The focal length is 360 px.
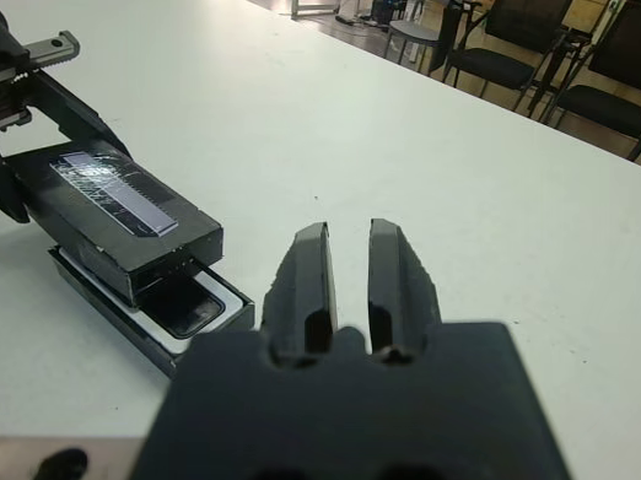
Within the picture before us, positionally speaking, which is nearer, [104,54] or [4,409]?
[4,409]

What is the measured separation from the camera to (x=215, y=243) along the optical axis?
213mm

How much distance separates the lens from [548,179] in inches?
16.28

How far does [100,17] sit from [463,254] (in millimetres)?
665

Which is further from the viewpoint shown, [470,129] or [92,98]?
[470,129]

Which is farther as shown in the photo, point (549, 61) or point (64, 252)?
point (549, 61)

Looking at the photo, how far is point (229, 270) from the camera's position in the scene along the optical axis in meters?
0.250

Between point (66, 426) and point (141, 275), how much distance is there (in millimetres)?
73

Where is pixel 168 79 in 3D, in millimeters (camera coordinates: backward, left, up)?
(-467, 184, 196)

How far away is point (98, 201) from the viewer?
0.675 ft

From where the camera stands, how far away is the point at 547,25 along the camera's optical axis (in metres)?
2.561

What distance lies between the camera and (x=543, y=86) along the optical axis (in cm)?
251.4

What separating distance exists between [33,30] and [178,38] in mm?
186

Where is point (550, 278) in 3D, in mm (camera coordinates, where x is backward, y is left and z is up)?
(-284, -190, -31)

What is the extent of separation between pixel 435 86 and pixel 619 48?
2.753 meters

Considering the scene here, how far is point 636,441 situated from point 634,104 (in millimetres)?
3000

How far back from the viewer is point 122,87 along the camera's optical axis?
0.431m

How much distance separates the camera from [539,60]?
2579 millimetres

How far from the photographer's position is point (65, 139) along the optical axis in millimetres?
342

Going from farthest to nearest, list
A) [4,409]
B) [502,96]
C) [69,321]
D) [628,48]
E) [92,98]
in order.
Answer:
[502,96], [628,48], [92,98], [69,321], [4,409]

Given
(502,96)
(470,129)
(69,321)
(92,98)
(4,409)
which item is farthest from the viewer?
(502,96)

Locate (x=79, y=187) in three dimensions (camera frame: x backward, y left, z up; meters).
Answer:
(-0.211, 0.130, 0.029)

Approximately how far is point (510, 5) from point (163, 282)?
11.490ft
